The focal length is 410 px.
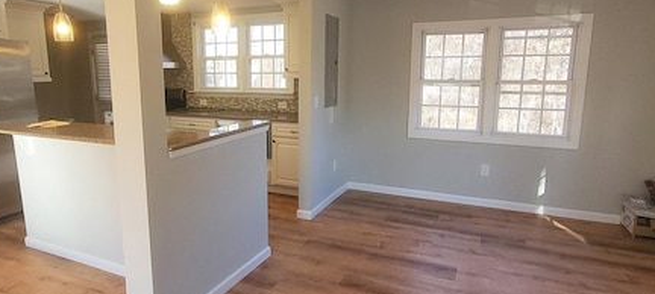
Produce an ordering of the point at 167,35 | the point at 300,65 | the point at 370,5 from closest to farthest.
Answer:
1. the point at 300,65
2. the point at 370,5
3. the point at 167,35

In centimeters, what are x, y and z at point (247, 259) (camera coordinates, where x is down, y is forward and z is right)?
(79, 285, -57)

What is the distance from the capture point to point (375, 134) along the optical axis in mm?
4593

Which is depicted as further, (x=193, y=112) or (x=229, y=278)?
(x=193, y=112)

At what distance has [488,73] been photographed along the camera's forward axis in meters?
4.10

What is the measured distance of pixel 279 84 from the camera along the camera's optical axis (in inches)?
193

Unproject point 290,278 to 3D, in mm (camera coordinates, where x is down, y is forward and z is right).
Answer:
(890, 2793, -264)

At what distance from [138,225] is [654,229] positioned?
3874 mm

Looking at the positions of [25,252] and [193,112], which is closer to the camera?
[25,252]

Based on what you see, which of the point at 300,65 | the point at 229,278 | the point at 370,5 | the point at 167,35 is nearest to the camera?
the point at 229,278

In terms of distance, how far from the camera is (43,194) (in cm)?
293

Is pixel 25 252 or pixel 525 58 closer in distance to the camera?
pixel 25 252

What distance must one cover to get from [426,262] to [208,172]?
5.73 feet

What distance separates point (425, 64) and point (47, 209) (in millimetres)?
3668

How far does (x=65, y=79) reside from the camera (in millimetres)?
5247

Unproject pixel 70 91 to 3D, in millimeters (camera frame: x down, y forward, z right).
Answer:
(-765, 5328, -3561)

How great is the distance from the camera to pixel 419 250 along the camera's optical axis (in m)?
3.29

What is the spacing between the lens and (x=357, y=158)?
4733mm

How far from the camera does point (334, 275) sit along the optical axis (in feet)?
9.37

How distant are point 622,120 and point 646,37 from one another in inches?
27.7

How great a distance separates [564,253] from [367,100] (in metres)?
2.26

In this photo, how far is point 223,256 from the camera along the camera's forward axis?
258 centimetres

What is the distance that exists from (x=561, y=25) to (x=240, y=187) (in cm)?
316
